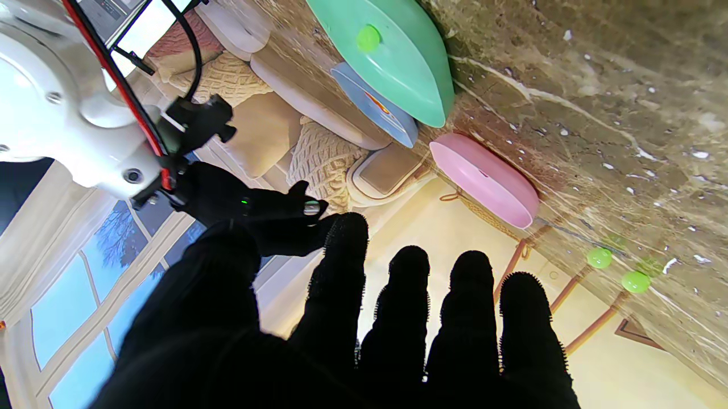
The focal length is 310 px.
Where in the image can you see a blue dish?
(376, 105)

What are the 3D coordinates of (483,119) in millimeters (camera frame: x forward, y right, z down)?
(244, 90, -71)

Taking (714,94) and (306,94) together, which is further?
(306,94)

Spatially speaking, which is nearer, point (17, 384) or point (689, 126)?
point (689, 126)

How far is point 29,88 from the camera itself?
175 millimetres

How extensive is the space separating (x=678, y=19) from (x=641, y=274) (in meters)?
0.25

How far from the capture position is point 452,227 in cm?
65.1

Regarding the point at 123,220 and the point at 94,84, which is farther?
the point at 123,220

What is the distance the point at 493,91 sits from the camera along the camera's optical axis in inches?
7.82

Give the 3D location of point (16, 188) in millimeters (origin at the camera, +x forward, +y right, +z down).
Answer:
(2171, -2516, -149)

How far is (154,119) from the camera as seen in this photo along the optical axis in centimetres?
23.6

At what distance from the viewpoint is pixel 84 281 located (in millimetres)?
757

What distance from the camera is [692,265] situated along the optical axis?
0.19 metres

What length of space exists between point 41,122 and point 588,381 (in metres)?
0.71

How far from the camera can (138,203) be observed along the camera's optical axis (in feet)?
0.81

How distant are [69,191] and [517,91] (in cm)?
114.6

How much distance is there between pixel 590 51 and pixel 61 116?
0.938 ft

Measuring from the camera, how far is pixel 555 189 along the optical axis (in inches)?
9.87
